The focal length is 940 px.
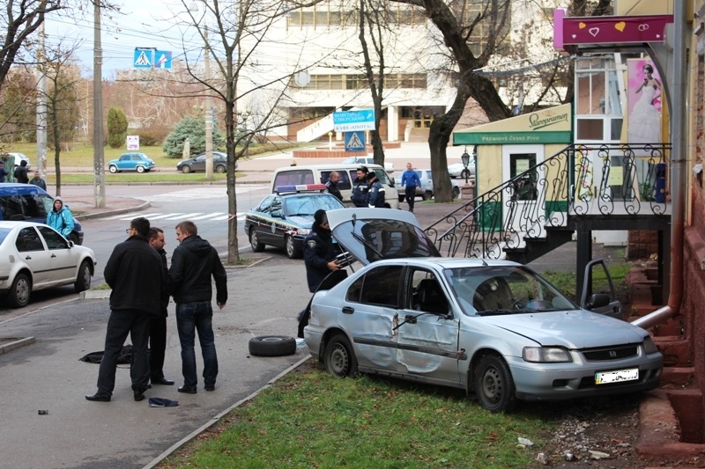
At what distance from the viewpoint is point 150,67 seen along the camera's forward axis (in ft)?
136

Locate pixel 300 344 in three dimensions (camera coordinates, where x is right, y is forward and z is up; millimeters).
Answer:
(-716, 12852, -1505)

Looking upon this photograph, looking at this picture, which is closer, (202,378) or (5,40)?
(202,378)

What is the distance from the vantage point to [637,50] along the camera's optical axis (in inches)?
547

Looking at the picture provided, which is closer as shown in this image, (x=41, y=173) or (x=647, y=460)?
(x=647, y=460)

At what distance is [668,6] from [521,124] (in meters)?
11.4

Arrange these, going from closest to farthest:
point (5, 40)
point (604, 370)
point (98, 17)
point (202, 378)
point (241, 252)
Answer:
point (604, 370)
point (202, 378)
point (5, 40)
point (241, 252)
point (98, 17)

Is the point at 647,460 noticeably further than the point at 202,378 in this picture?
No

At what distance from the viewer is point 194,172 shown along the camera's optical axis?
2618 inches

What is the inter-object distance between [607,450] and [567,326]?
1438 millimetres

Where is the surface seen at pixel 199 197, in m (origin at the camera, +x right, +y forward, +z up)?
(-7.59, 46.72, 1.84)

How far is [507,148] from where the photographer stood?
86.7 feet

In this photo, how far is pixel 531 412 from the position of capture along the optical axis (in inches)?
346

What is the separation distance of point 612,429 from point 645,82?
871 centimetres

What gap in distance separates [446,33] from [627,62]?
9575 mm

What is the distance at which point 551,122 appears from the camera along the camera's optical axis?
2581 centimetres

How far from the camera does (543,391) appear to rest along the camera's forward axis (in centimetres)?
826

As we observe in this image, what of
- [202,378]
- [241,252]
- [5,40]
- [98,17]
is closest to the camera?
[202,378]

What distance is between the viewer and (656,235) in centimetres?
1952

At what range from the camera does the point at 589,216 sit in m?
13.6

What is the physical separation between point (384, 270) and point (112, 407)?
3.20 metres

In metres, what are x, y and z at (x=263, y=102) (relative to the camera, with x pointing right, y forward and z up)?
(-3.65, 38.78, 5.45)

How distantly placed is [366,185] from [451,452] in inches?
732
